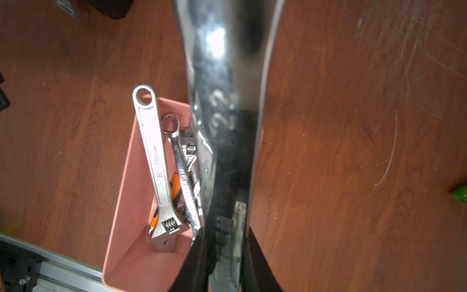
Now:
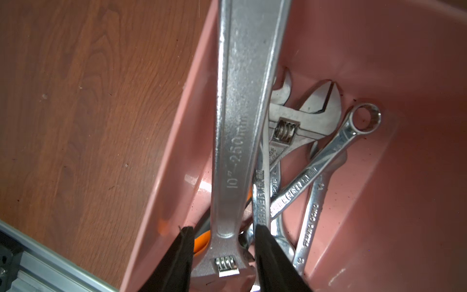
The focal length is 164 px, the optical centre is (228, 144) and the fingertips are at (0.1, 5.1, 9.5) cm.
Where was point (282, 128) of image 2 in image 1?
[189, 147]
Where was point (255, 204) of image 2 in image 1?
[183, 190]
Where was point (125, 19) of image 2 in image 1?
[107, 105]
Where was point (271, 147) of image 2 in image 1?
[187, 157]
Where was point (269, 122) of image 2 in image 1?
[181, 146]
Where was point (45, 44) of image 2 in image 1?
[62, 123]
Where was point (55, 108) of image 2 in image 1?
[67, 158]
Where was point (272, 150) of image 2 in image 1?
[187, 159]
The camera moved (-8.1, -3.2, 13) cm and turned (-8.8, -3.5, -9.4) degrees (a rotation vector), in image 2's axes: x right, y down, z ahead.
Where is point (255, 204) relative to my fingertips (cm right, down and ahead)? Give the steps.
Match in image 1: (183, 190)
Lens distortion: small
Without the rotation = (183, 190) rotated by (8.8, 3.5, 9.4) degrees = (190, 157)
Parallax in x = 190 - 255 = -65 px
Pixels from centre = 190 - 228 = -38 px
Depth = (focal length * move right - pixels from centre * move ahead) / parallax = (164 * (-8.1) - (-38) * 13) / (-65) = (-1328.4 - (-494)) / (-65) = -834.4 / (-65) = 12.8 cm
Right of the camera ≈ 2.1 cm
Down from the camera ≈ 4.4 cm
Offset = (right, down, depth) - fingertips = (2.1, 4.4, 12.8) - (0.1, 5.1, 9.5) = (2.0, -0.7, 3.3) cm
Between the fingers? no
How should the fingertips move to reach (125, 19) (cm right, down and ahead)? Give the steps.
Match in image 1: (107, 105)
Lens distortion: small
Without the rotation = (107, 105) rotated by (8.8, 3.5, 9.4) degrees = (125, 60)
Parallax in y = 60 - 19 = 41 px
Pixels from centre = 60 - 144 = -84 px
Depth = (focal length * move down - pixels from centre * move ahead) / parallax = (164 * (-3.2) - (-84) * 13) / 41 = (-524.8 - (-1092)) / 41 = 567.2 / 41 = 13.8 cm
Right of the camera ≈ -8.7 cm
Down from the camera ≈ -9.9 cm
Offset = (right, down, depth) - fingertips = (-8.7, -9.9, 13.8) - (0.1, 5.1, 9.5) = (-8.8, -15.0, 4.3) cm
Between the fingers? no
